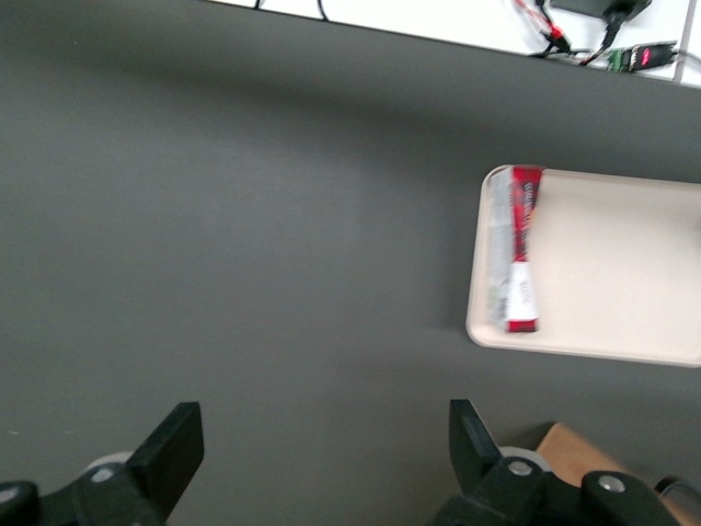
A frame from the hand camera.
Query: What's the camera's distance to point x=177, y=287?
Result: 63.6 cm.
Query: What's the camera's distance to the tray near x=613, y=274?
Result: 62.9 cm.
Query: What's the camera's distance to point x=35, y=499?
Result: 10.0 cm.
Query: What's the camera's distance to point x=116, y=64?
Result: 62.1 cm.
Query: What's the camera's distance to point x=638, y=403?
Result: 63.9 cm.
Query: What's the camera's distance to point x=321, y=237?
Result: 63.1 cm.
